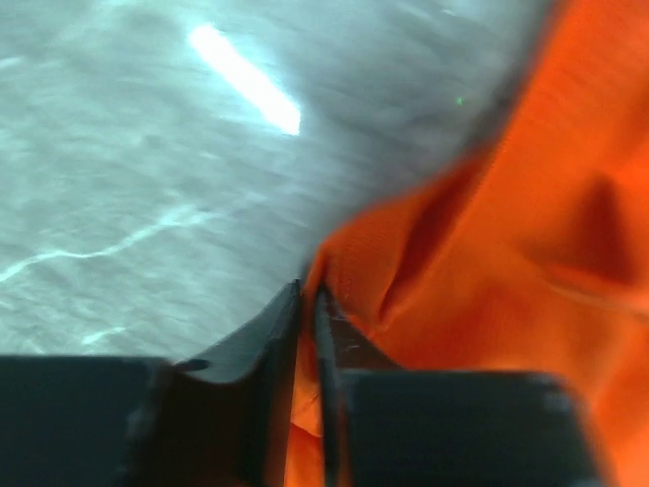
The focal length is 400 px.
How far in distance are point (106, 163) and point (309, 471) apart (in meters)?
0.16

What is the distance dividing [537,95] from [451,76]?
25mm

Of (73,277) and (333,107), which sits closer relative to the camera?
(333,107)

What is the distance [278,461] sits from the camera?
94mm

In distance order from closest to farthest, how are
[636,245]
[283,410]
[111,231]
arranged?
[283,410] → [636,245] → [111,231]

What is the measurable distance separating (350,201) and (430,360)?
2.89 inches

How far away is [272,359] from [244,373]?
0.01 meters

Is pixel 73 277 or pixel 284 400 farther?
pixel 73 277

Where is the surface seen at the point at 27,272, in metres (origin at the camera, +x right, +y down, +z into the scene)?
(-0.128, 0.011, 0.170)

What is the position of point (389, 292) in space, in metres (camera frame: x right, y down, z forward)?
(0.025, 0.017, 0.148)

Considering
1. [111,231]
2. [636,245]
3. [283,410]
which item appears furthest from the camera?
[111,231]

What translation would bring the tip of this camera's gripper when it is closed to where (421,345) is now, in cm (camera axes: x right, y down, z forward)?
(4.5, 2.2, 0.8)

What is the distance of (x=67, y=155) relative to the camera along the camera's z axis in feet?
0.46

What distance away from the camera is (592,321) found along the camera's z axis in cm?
14.4

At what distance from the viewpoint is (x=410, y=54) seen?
11.3 centimetres

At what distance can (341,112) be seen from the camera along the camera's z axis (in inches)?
4.84

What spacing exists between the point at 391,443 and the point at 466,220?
11.3cm

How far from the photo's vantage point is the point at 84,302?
176 millimetres

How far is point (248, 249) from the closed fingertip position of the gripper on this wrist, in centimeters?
2.8

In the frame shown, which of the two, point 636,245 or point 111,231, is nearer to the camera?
point 636,245

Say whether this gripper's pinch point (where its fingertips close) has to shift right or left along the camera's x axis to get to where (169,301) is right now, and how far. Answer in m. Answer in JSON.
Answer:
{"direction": "left", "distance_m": 0.060}

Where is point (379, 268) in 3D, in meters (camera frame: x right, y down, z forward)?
(0.020, 0.008, 0.144)

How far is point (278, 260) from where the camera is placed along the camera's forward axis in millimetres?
153

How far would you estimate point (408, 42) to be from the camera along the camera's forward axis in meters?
0.11

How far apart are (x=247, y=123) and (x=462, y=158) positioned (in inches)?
2.75

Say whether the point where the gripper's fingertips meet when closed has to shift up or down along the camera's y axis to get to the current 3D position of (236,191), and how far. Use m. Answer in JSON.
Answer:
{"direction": "up", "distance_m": 0.037}

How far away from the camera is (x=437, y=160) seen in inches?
5.01
